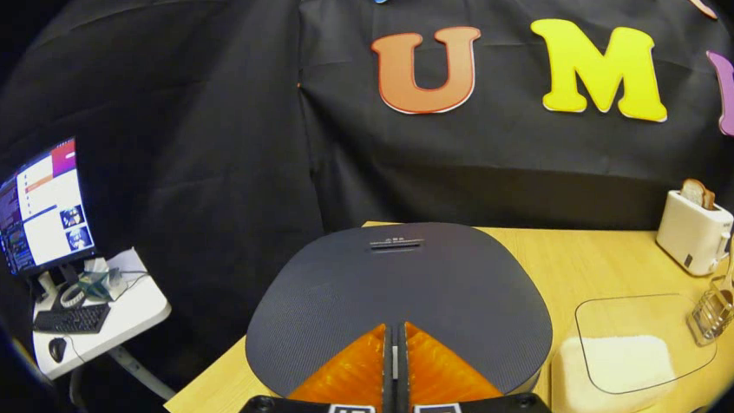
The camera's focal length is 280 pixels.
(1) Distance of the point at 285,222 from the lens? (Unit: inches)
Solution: Close to 34.0 in.
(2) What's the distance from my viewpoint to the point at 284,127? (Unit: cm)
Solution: The point at 284,127 sits about 81.4 cm away.
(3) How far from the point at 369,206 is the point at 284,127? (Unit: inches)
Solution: My estimate is 15.6 in.
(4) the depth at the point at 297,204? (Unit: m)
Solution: It's about 0.875 m away.
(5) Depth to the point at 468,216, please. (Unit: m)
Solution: Depth: 0.717 m.
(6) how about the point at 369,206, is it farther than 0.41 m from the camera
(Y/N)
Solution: Y
